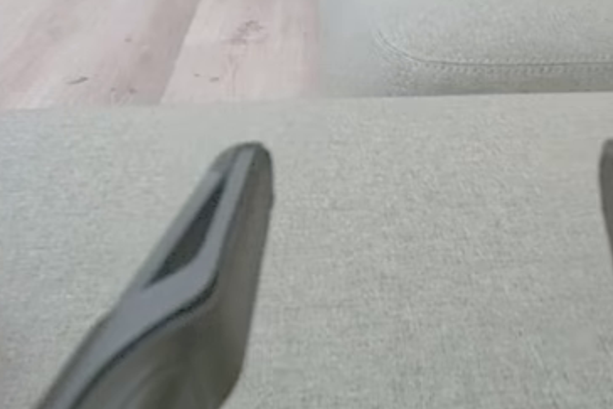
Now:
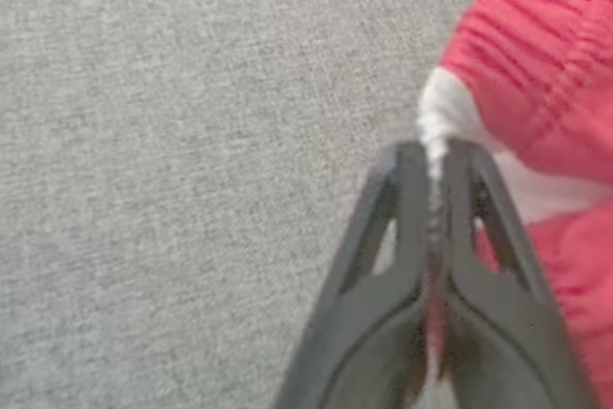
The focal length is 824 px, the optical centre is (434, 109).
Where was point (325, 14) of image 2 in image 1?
[368, 367]
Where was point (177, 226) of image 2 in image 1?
out of view
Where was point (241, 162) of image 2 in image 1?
out of view
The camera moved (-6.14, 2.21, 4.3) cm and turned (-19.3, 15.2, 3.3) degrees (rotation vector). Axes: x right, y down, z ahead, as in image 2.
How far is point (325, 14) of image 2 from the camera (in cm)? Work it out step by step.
In image 1: (368, 367)
Lens distortion: small
Corrected for the turn = (368, 367) rotated by (19.3, -15.2, -3.3) degrees = (152, 96)
Disparity in x = 152 − 325 = -173 px
Pixels from centre = 152 − 434 = -282 px
Depth = (focal length × move right − pixels from centre × move ahead) / disparity = (824 × (-6.14) − (-282) × 4.3) / (-173) = (-5059.36 − (-1212.6)) / (-173) = -3846.76 / (-173) = 22.2 cm
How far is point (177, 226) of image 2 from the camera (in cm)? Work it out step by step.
In image 1: out of view, so can't triangulate
Depth by eye ≈ 17.0 cm
